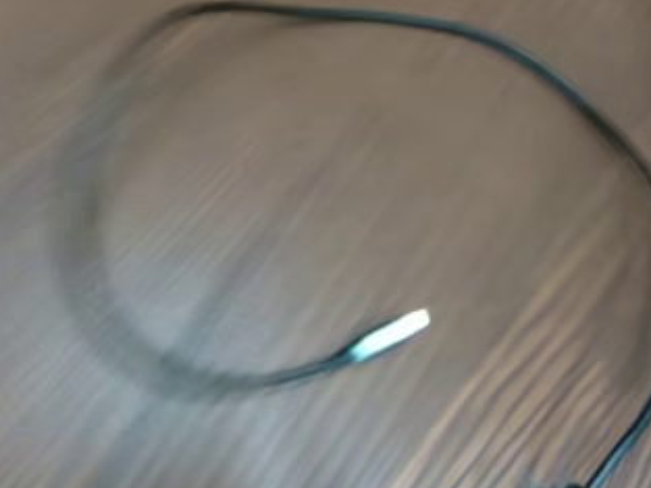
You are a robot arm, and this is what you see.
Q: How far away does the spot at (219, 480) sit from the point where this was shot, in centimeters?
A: 27.8 cm.
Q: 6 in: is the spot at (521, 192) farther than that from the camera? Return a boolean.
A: True
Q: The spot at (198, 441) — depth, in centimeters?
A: 28.2 cm.
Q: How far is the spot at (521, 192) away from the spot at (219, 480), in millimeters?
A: 206 mm.
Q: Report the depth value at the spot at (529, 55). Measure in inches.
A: 15.3 in.
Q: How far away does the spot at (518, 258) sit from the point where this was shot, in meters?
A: 0.342 m.
